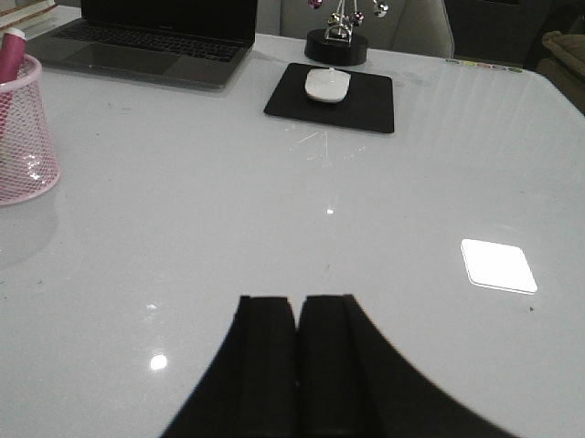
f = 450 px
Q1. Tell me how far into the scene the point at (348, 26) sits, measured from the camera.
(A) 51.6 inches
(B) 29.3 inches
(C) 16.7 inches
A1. B

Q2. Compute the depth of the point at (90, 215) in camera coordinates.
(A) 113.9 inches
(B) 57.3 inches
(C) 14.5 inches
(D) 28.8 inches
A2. C

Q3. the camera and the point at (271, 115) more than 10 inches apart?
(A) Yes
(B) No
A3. A

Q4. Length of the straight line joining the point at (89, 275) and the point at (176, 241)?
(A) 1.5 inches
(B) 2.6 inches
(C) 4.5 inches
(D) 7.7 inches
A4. B

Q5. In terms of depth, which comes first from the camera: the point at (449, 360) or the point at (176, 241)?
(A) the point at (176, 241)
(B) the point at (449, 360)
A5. B

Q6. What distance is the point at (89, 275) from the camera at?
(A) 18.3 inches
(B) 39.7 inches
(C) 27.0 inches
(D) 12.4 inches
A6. D

